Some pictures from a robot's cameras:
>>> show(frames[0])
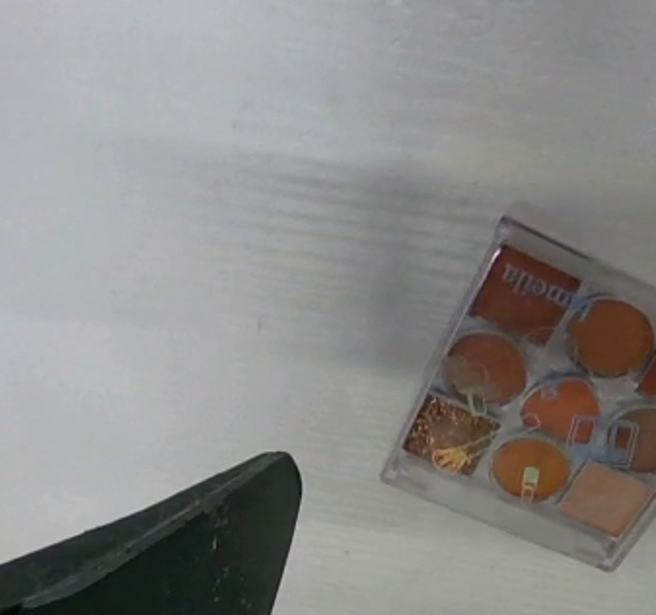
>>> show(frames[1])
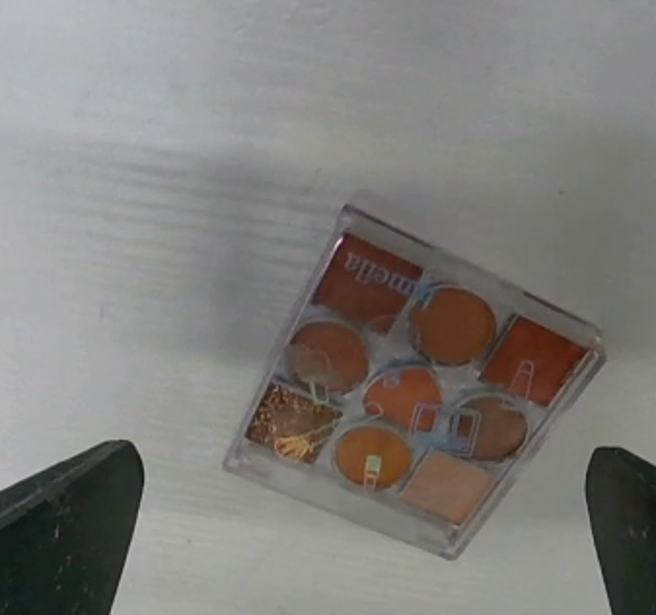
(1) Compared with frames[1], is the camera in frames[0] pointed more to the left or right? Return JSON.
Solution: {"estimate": "left"}
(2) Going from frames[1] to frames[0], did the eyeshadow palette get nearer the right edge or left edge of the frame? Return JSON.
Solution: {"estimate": "right edge"}
